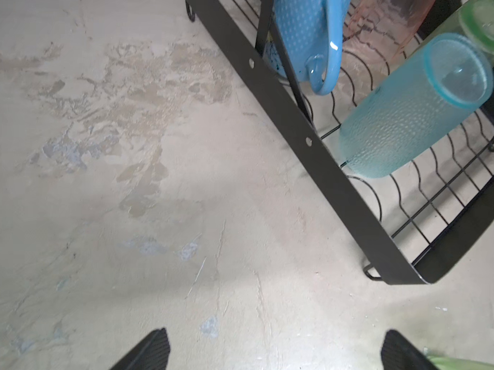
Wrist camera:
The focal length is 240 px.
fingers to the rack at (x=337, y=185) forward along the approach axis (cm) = 14
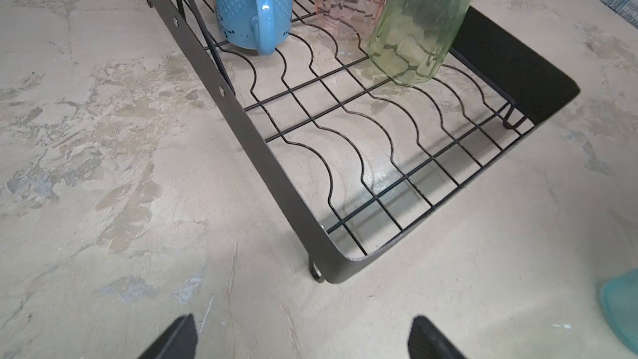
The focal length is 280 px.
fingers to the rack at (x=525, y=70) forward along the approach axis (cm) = 24
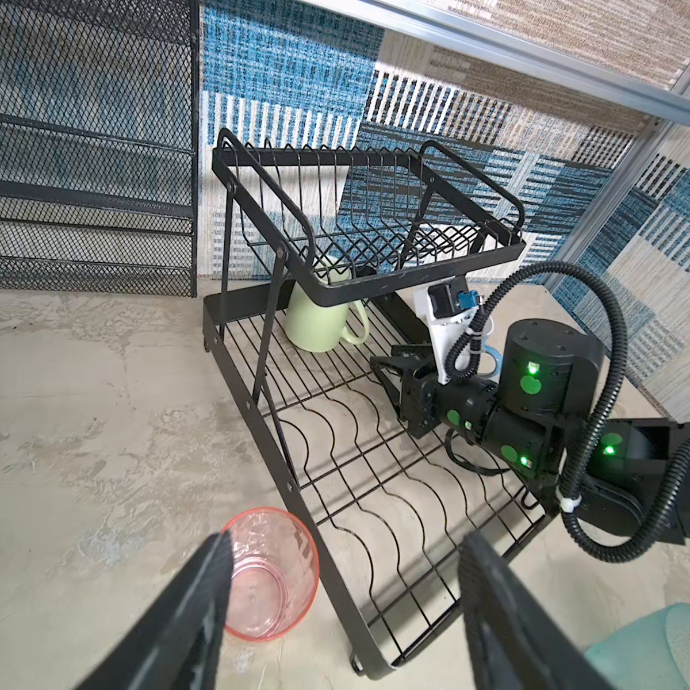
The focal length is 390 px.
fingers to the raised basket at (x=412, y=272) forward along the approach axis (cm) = 23
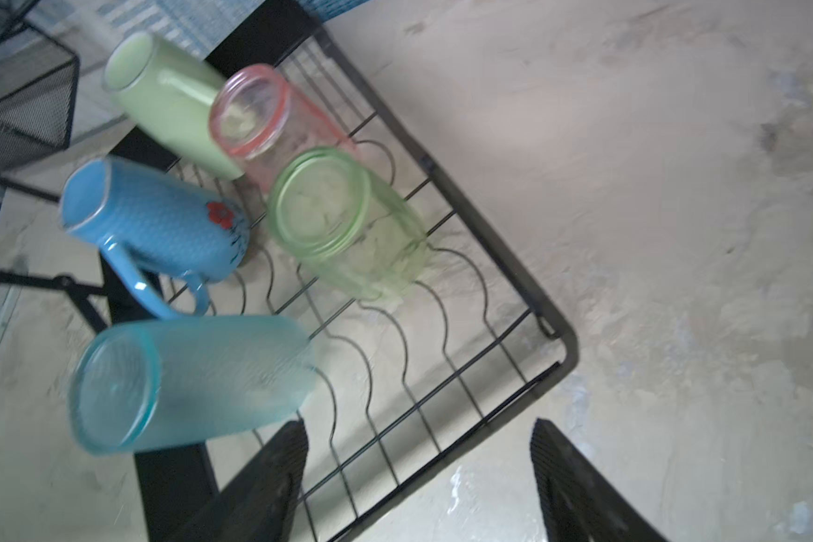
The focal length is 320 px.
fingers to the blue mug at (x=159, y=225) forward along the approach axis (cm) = 16
